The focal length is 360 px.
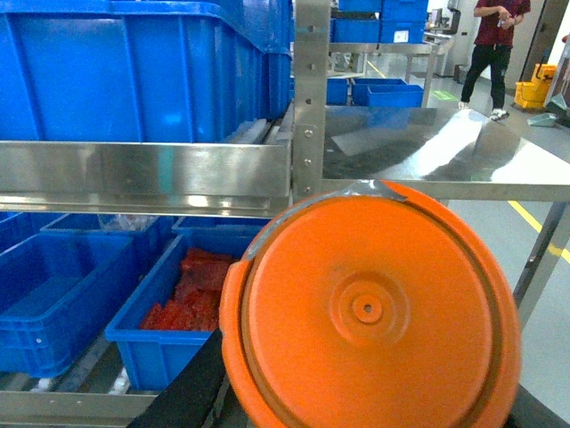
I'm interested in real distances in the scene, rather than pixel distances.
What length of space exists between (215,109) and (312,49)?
0.560 feet

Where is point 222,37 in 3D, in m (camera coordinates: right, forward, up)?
(-0.087, 0.449, 0.233)

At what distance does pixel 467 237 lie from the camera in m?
0.07

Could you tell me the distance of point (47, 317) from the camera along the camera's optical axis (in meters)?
0.75

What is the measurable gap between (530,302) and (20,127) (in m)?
1.04

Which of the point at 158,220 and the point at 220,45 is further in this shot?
the point at 158,220

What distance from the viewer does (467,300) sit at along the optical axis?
0.06m

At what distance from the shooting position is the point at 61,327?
800 millimetres

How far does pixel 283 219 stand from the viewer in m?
0.07

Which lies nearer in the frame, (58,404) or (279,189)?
(279,189)

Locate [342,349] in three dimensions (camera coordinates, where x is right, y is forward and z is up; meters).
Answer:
(0.009, 0.065, -0.023)

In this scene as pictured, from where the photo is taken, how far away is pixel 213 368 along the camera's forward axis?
66 mm

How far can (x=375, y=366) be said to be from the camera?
0.06m

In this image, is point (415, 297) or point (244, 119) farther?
point (244, 119)

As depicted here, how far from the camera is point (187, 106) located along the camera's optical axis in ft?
1.41

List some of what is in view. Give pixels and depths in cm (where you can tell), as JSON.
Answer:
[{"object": "person", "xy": [494, 40]}, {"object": "orange cap", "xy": [370, 312], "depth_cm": 6.5}]

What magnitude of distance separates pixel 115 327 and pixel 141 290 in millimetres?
131

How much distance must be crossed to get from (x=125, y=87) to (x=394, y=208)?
0.46 metres
